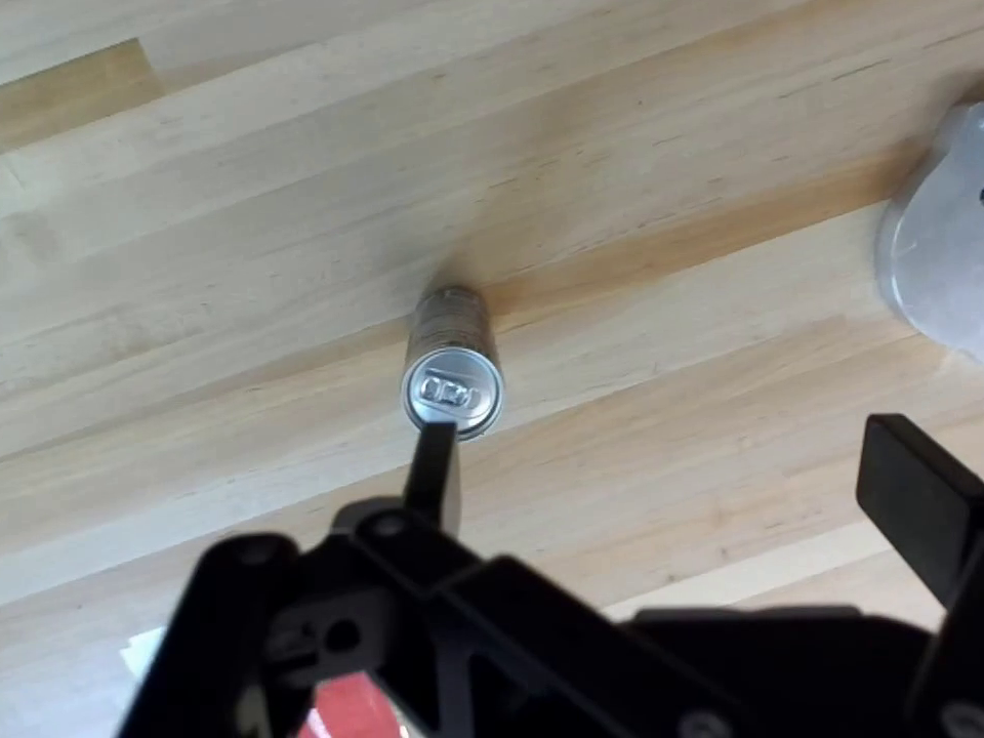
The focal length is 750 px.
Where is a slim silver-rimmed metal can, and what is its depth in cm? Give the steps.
Location: (454, 391)
Endpoints: (407, 354), (500, 370)
Size in the image = sqrt((500 - 407)**2 + (370 - 354)**2) = 94 px
Physical size ~ 4.7 cm
Distance = focal length * physical size / size in the image = 750 * 4.7 / 94 = 37.5 cm
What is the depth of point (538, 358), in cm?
51.3
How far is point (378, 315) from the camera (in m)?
0.493
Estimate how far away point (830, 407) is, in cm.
54.6
